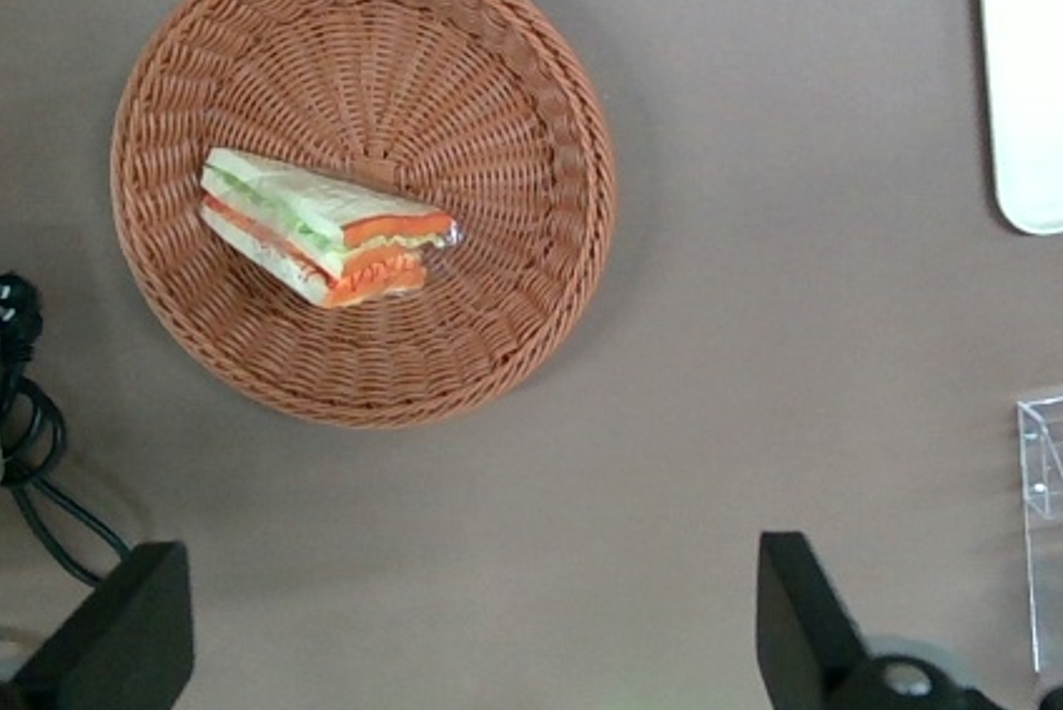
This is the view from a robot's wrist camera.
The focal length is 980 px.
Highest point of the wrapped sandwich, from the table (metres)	0.113
